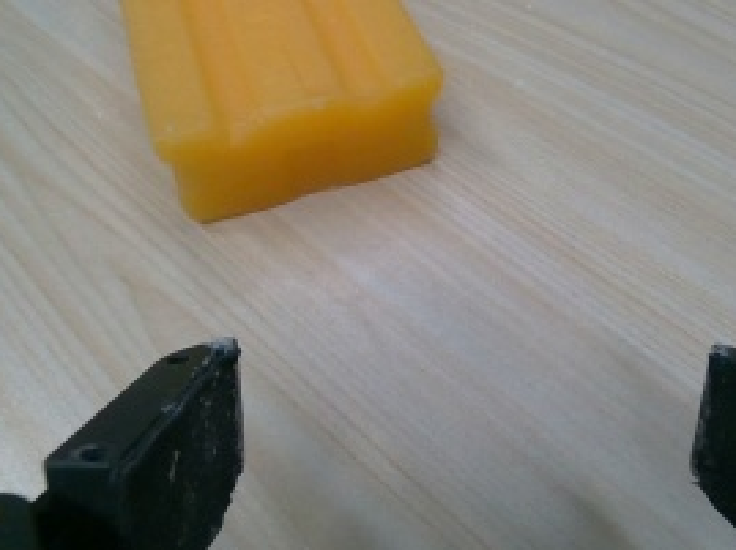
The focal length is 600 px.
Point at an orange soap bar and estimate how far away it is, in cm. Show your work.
Pixel: (291, 86)
Edges: (145, 114), (436, 63)
Span in pixels = √((436 − 145)² + (114 − 63)²) = 295 px
True span ≈ 7.1 cm
Distance = focal length × true span ÷ span in pixels = 600 × 7.1 ÷ 295 = 14.4 cm
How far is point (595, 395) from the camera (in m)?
0.135
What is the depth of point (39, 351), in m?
0.141
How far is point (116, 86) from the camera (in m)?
0.185
